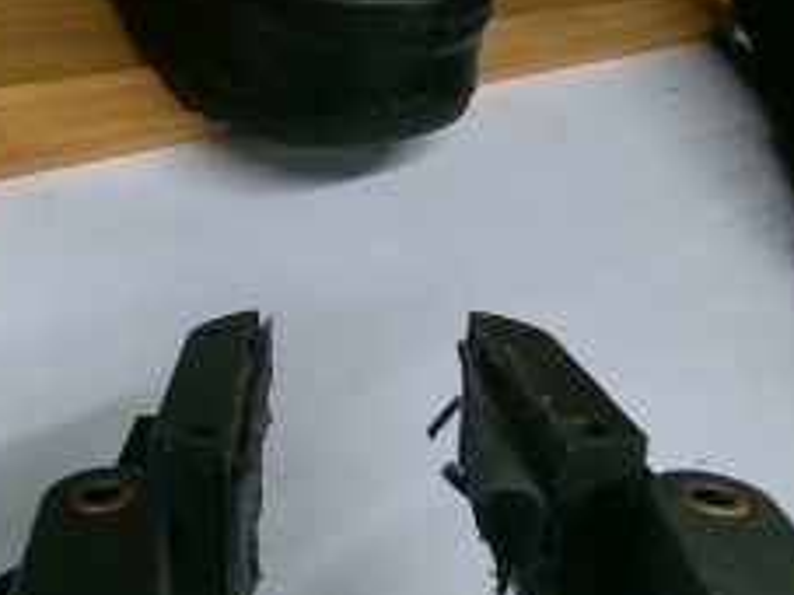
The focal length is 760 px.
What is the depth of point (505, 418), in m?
0.092
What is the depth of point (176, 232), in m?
0.181
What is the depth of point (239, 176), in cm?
19.8
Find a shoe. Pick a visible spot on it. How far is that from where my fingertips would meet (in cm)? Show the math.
Where the fingertips would meet: at (369, 383), depth: about 11.2 cm
Shoe: at (309, 19), depth: about 16.4 cm
Forward = object depth - fingertip depth = 16.4 - 11.2 = 5.2 cm
Right of the fingertips: about -0.8 cm
Down from the fingertips: about -7.6 cm
Distance = sqrt(forward^2 + right^2 + down^2) = sqrt(5.2^2 + (-0.8)^2 + (-7.6)^2) = 9.2 cm
